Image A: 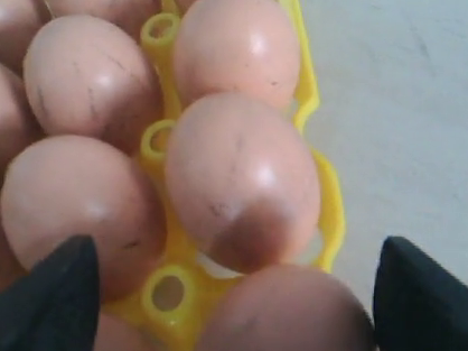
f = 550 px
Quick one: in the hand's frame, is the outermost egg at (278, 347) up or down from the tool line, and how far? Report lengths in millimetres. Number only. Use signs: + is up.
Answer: -5
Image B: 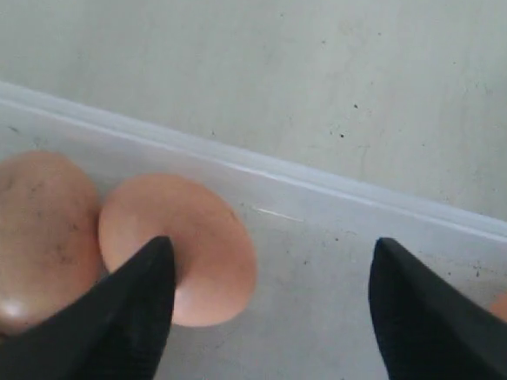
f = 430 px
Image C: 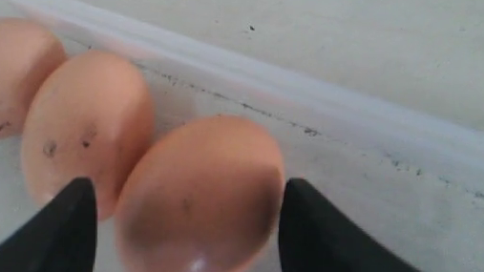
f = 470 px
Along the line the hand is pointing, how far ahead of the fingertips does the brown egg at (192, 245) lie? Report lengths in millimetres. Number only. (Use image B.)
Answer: 14
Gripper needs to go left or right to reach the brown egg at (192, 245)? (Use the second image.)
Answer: left
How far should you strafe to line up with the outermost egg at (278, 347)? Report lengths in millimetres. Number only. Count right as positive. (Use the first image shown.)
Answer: 7
